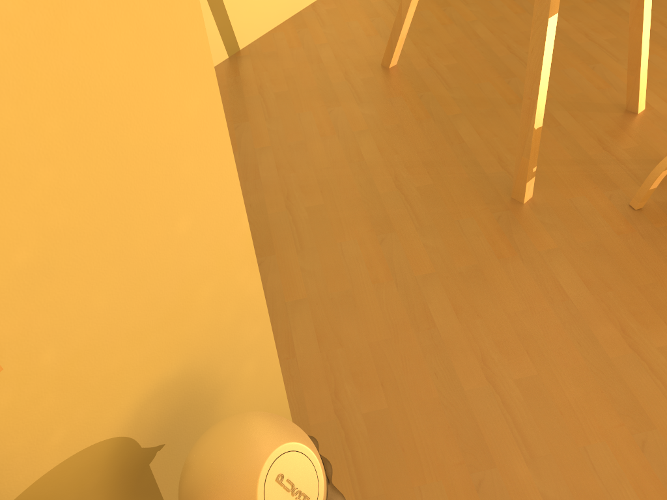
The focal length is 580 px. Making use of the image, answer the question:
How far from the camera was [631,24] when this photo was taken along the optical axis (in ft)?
6.66

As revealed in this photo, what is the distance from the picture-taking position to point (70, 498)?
0.81m

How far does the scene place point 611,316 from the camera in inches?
61.5

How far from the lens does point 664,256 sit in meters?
1.71

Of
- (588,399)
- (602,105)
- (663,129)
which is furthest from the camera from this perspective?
(602,105)

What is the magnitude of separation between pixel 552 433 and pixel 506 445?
0.37ft

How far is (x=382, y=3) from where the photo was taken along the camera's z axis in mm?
3140

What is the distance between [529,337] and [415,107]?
1.19 m

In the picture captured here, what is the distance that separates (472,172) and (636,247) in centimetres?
58

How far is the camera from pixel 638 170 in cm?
199

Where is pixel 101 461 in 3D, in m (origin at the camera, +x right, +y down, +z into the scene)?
(-0.34, 0.31, 0.84)

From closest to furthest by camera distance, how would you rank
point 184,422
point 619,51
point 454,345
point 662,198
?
point 184,422 < point 454,345 < point 662,198 < point 619,51

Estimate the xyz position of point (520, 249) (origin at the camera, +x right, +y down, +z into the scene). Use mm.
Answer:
(569, -1, 1762)

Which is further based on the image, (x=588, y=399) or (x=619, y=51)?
(x=619, y=51)

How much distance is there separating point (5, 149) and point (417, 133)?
1.84m

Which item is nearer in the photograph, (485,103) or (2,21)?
(2,21)

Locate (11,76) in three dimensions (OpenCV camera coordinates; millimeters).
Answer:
(-297, -160, 533)

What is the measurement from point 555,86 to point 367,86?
2.60ft

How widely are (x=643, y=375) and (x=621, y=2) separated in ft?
7.62

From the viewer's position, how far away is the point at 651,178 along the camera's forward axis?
5.89ft

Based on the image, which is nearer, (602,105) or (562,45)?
(602,105)

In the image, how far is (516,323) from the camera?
1565mm

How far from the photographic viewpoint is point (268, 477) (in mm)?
773
